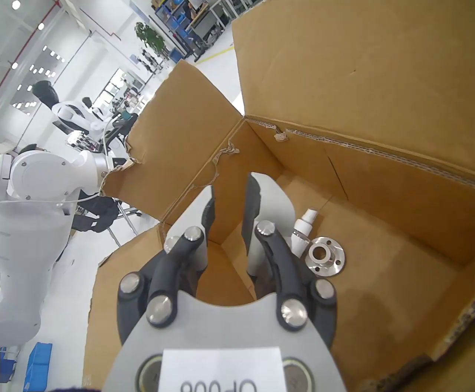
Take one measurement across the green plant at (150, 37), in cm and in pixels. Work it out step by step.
Actual size ≈ 87.6 cm
Edges: (136, 24), (162, 49)
Size in pixels = √((162 − 136)² + (49 − 24)²) = 36 px
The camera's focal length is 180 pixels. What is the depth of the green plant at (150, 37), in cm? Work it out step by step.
Distance from the camera = focal length × actual size / size in pixels = 180 × 87.6 / 36 = 438.0 cm
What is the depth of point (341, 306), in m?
0.217
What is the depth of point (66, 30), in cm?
480.3
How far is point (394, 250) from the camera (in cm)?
20.6
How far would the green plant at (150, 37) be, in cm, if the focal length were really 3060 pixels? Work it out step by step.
Distance from the camera = focal length × actual size / size in pixels = 3060 × 87.6 / 36 = 7446.0 cm
